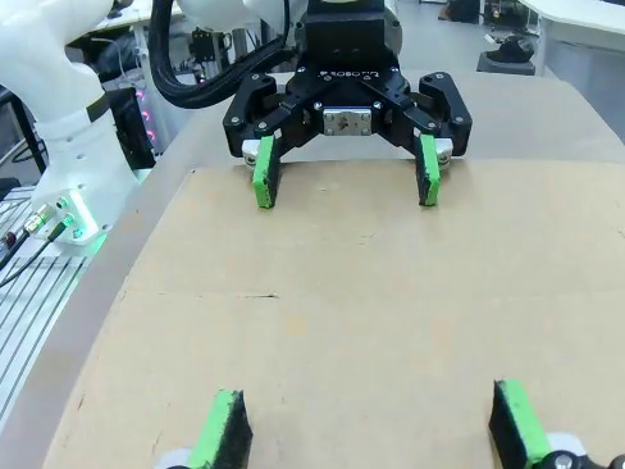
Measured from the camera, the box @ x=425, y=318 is eighteen centimetres away.
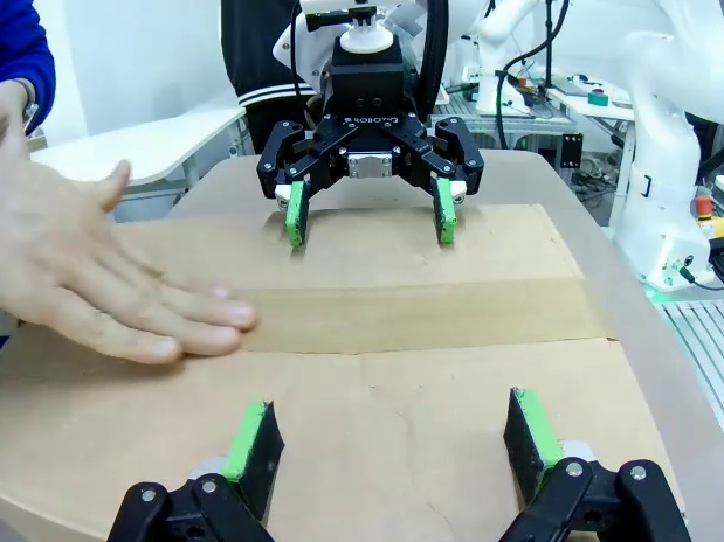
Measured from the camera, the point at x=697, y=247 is forty-eight centimetres away.
